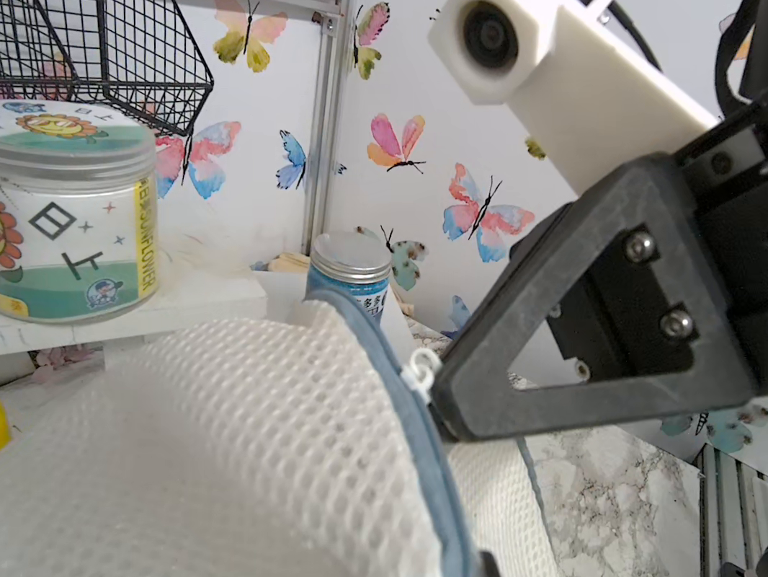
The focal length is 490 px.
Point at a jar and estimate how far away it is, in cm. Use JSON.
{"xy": [50, 162], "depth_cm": 21.7}
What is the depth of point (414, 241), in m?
0.806
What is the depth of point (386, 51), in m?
0.727
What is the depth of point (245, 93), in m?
0.665
